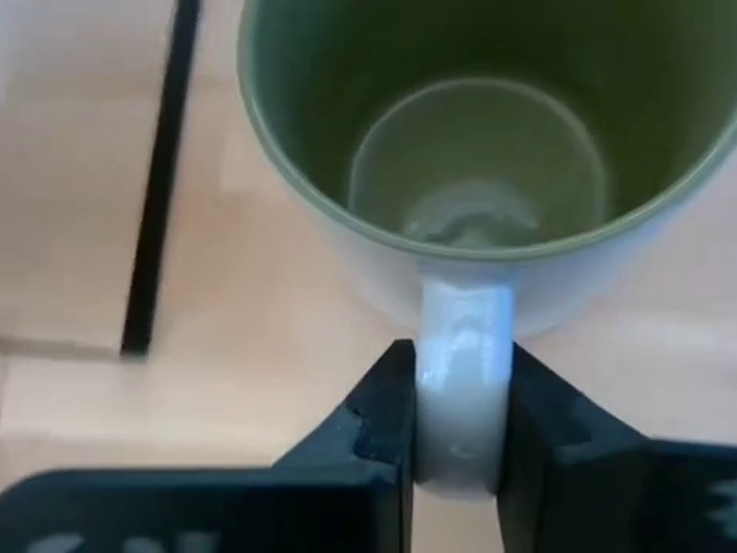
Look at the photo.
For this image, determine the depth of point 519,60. 13.7 cm
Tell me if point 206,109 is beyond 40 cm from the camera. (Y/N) N
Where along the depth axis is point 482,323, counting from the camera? 8.2 cm
